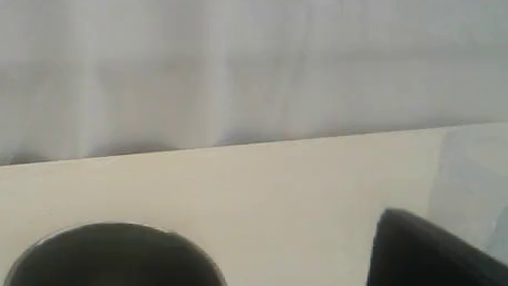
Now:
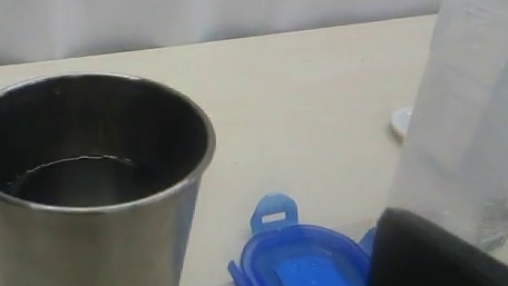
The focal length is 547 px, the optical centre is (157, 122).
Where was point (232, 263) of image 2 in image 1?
out of view
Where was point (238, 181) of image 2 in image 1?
out of view
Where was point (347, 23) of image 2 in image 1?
[357, 132]
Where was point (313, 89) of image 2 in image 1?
[323, 202]
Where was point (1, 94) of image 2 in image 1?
[41, 243]
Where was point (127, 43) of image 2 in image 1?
[147, 145]
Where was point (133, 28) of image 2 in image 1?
[153, 132]
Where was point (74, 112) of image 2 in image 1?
[103, 256]
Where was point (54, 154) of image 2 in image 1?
out of view
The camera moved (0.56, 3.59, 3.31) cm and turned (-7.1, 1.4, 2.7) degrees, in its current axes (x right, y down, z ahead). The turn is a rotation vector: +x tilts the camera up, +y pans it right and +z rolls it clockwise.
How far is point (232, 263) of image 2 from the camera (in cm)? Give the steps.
Match in image 1: out of view, so can't triangulate
Depth by eye ~ 30.9 cm
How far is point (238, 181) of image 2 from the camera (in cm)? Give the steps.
Match in image 1: out of view, so can't triangulate
Depth by eye ~ 40.4 cm
